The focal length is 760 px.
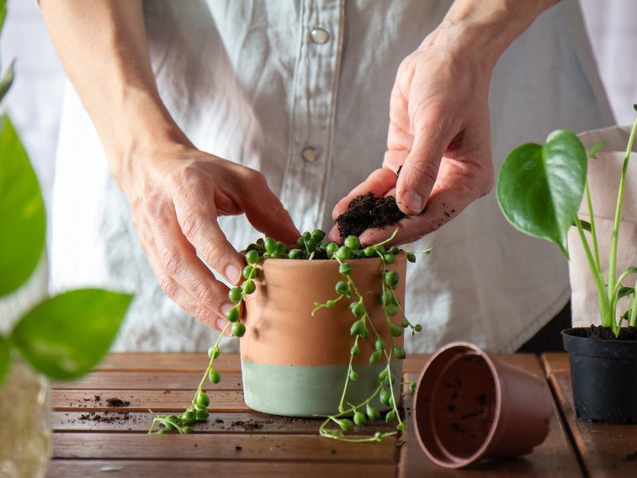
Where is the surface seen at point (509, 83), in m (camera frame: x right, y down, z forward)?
(0.33, -0.27, 1.32)

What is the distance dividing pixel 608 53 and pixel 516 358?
2.44 m

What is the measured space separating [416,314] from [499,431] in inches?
27.4

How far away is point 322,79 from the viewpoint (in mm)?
1206

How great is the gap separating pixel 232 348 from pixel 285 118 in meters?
0.39

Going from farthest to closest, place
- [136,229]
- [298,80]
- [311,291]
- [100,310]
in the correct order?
[298,80] > [136,229] > [311,291] > [100,310]

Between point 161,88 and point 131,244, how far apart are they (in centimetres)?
27

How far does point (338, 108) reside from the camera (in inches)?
48.4

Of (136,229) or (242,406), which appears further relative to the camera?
(136,229)

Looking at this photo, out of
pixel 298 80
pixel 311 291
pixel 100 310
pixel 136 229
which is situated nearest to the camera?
pixel 100 310

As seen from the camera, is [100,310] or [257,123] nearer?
[100,310]

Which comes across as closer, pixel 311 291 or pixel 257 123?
pixel 311 291

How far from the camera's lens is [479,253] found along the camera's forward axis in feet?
4.28

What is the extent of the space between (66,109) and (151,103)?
1.55ft

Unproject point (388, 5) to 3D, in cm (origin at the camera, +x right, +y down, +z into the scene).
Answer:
(11, -37, 121)

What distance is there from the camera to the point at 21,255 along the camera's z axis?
33 cm

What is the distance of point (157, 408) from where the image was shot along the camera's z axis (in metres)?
0.80

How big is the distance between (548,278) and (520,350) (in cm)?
14

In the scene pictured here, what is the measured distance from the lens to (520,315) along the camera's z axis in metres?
1.32

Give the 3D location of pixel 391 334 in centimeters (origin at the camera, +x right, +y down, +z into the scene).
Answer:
(7, 9, 75)

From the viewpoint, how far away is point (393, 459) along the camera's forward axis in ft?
2.08

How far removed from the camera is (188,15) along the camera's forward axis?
1245 millimetres

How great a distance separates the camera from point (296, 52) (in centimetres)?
122
